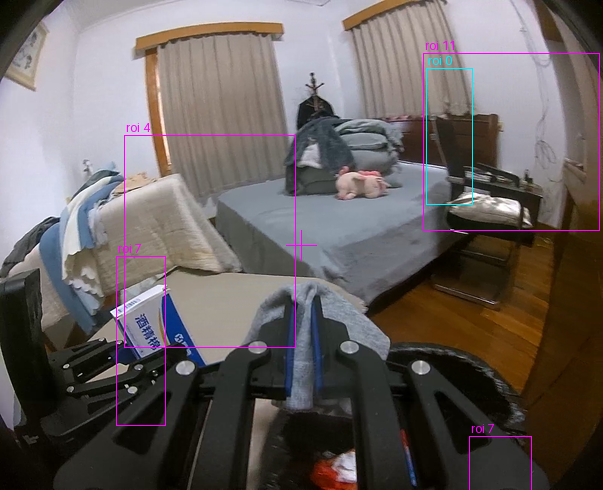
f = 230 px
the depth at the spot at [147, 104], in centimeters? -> 173 cm
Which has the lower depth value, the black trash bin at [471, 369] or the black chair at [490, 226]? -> the black trash bin
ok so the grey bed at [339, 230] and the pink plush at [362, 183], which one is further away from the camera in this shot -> the pink plush
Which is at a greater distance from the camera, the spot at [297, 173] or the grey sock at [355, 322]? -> the spot at [297, 173]
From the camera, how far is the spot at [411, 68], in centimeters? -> 171 cm
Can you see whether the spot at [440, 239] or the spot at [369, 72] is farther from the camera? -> the spot at [369, 72]
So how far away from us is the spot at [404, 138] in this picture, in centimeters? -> 227 cm
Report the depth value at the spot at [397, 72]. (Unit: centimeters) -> 189 cm
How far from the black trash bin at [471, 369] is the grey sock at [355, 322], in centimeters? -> 28 cm
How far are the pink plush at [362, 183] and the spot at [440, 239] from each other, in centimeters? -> 55 cm
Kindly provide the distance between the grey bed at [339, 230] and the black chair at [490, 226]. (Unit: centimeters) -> 71 cm
